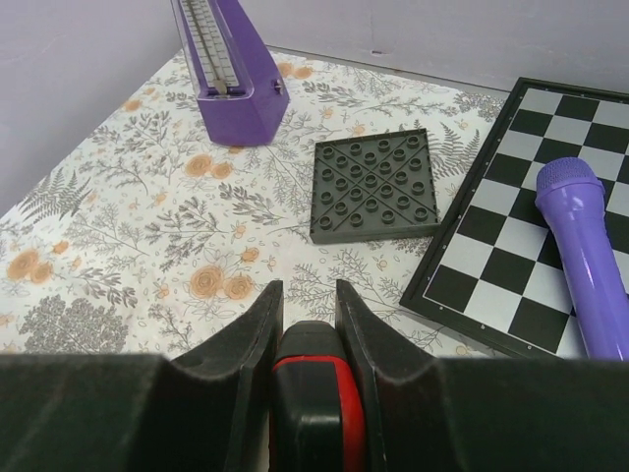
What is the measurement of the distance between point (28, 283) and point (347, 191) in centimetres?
41.9

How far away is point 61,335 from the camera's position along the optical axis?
1.411 feet

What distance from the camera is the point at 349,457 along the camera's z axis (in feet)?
0.227

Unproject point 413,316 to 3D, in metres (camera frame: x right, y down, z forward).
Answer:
(0.089, 0.069, 0.350)

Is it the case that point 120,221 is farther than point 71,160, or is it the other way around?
point 71,160

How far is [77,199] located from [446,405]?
62.6 cm

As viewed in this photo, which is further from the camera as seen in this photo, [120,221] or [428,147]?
[120,221]

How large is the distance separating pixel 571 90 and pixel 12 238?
2.410 feet

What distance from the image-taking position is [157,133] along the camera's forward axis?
0.584 m

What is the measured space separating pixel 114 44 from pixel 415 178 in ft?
1.873

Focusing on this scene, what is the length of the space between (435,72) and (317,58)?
0.189 meters

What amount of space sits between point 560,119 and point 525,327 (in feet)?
0.778

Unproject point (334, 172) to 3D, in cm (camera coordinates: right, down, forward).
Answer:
(2.2, -7.6, 43.6)

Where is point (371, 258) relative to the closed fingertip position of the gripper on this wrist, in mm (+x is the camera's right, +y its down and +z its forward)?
(58, -1, 241)

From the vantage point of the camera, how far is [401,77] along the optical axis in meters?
0.536

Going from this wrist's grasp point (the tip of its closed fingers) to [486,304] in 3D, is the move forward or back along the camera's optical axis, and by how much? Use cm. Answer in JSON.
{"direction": "forward", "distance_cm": 17.0}

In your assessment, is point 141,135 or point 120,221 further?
point 141,135

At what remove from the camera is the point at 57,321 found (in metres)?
0.442

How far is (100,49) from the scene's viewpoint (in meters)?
0.631

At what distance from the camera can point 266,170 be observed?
0.488m

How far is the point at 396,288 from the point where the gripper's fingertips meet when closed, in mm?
233

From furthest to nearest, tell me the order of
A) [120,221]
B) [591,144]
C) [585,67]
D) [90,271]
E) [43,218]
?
[43,218] > [120,221] > [90,271] > [585,67] > [591,144]

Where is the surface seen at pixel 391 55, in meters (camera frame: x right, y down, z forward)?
(0.109, -0.262, 0.545)

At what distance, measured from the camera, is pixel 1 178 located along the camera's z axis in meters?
0.582

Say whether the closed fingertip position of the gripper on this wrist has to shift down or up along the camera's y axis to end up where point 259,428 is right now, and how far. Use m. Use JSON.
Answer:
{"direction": "down", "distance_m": 0.022}

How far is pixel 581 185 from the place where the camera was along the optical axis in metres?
0.303

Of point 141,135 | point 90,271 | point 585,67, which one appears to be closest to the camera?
point 585,67
